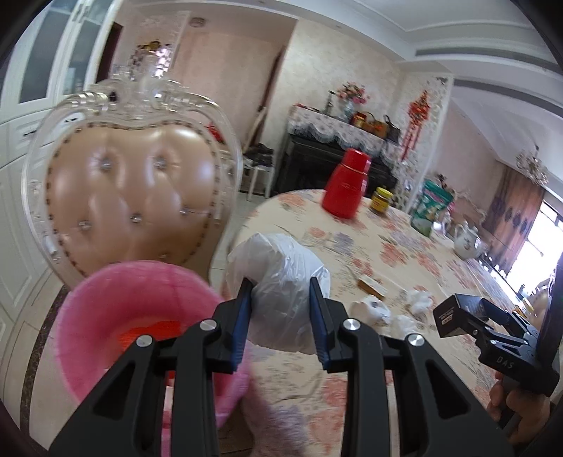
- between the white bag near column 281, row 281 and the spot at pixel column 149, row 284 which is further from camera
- the spot at pixel column 149, row 284
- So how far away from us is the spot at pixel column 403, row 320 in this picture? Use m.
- about 0.288 m
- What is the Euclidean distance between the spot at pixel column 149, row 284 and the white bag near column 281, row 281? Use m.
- about 0.255 m
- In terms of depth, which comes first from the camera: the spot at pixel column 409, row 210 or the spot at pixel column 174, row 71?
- the spot at pixel column 409, row 210
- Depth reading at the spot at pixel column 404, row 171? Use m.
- about 2.491 m
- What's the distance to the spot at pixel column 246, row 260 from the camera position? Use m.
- about 0.122 m
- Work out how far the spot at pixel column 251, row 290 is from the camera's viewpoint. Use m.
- about 0.111 m
